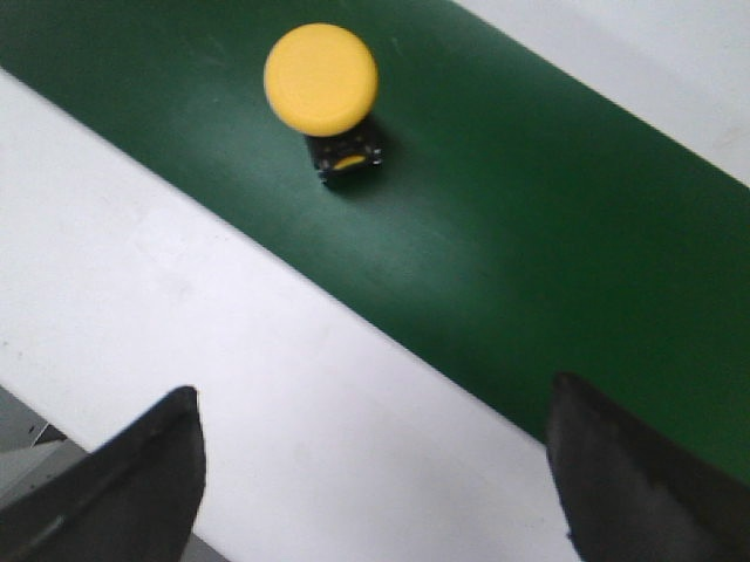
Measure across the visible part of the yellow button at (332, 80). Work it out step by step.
Actual span ≈ 3.9 cm
Endpoints: (264, 80), (376, 80)
Apparent span = 376 − 264 = 112 px
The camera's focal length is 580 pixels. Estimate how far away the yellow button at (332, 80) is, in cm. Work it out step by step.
Depth = focal length × actual span / apparent span = 580 × 3.9 / 112 = 20.2 cm
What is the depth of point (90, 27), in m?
0.28
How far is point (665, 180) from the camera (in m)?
0.27
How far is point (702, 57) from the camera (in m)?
0.34
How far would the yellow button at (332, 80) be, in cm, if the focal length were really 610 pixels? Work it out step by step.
Depth = focal length × actual span / apparent span = 610 × 3.9 / 112 = 21.2 cm
